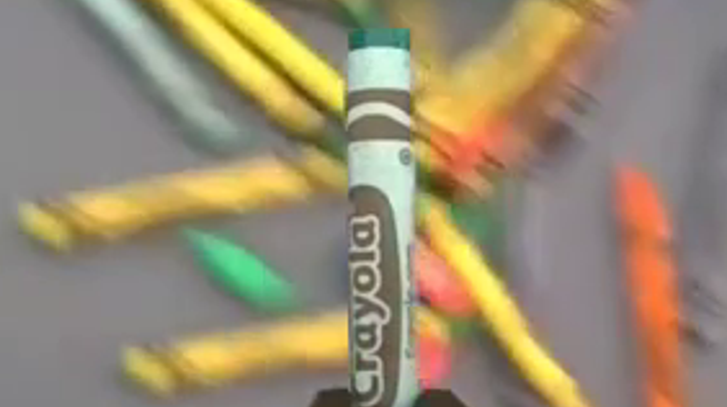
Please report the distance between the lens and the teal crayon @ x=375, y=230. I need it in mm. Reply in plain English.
The distance between the lens and the teal crayon @ x=375, y=230 is 101 mm.
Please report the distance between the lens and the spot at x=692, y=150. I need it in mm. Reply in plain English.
The distance between the lens and the spot at x=692, y=150 is 263 mm.
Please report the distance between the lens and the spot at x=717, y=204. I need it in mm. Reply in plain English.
The distance between the lens and the spot at x=717, y=204 is 261 mm.
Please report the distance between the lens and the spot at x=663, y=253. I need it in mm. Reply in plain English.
The distance between the lens and the spot at x=663, y=253 is 253 mm.
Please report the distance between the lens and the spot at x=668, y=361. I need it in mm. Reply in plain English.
The distance between the lens and the spot at x=668, y=361 is 248 mm.
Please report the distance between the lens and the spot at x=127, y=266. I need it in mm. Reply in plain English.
The distance between the lens and the spot at x=127, y=266 is 208 mm.
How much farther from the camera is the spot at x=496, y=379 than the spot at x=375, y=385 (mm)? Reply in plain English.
The offset in depth of the spot at x=496, y=379 relative to the spot at x=375, y=385 is 139 mm.
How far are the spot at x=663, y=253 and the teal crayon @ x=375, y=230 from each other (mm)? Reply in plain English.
The spot at x=663, y=253 and the teal crayon @ x=375, y=230 are 175 mm apart.
